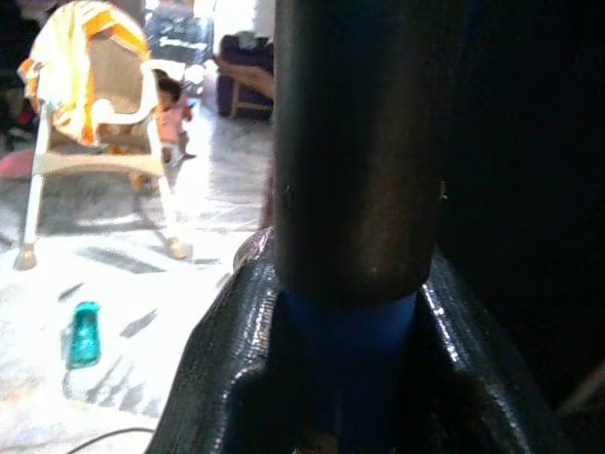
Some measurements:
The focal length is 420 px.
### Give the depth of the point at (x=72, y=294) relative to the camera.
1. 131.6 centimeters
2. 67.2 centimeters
1. 131.6 centimeters

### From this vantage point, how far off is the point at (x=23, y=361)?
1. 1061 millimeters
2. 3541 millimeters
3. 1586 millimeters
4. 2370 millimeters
1. 1061 millimeters

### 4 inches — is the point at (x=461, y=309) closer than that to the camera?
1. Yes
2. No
1. Yes

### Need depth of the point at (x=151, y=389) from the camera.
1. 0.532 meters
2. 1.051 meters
2. 1.051 meters

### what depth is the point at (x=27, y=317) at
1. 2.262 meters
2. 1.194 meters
2. 1.194 meters

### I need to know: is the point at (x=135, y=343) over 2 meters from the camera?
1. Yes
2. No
2. No

